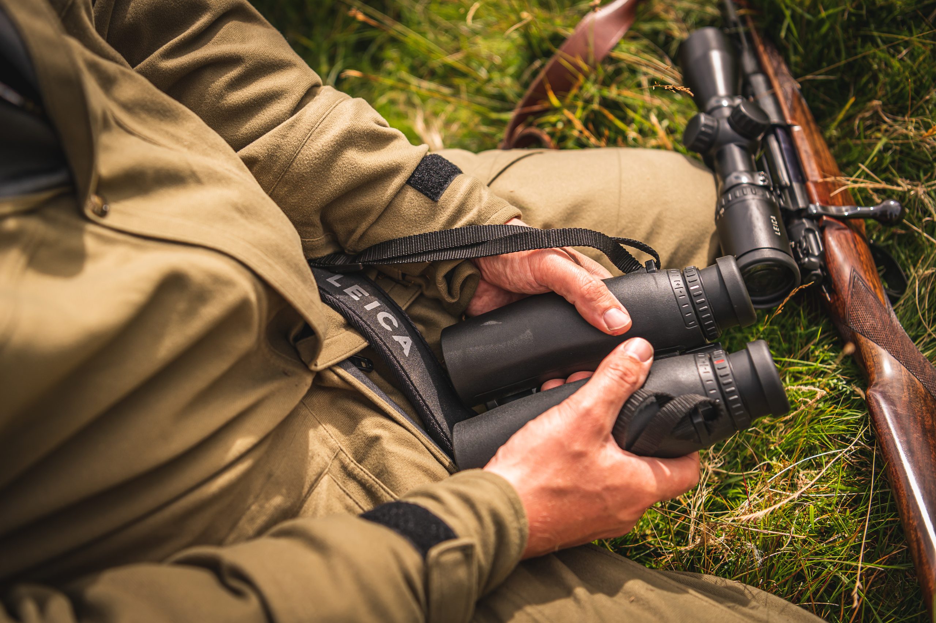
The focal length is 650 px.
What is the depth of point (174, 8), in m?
0.348
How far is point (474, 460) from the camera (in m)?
0.338
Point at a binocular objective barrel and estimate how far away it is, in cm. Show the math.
Location: (647, 419)
Endpoints: (453, 441), (781, 385)
Size in pixels = sqrt((781 - 453)^2 + (441 - 385)^2) = 333 px
Physical size: about 16.6 cm
Distance from the camera = focal length * physical size / size in pixels = 650 * 16.6 / 333 = 32.4 cm
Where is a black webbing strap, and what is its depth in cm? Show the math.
Location: (487, 247)
Endpoints: (310, 261), (652, 247)
Size in pixels = sqrt((652 - 310)^2 + (261 - 247)^2) = 342 px
Physical size: about 19.8 cm
Distance from the camera = focal length * physical size / size in pixels = 650 * 19.8 / 342 = 37.6 cm
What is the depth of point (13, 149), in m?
0.265
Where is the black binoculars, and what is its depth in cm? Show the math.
Location: (577, 346)
Endpoints: (450, 375), (767, 352)
Size in pixels = sqrt((767 - 450)^2 + (375 - 352)^2) = 318 px
Physical size: about 17.0 cm
Distance from the camera = focal length * physical size / size in pixels = 650 * 17.0 / 318 = 34.7 cm
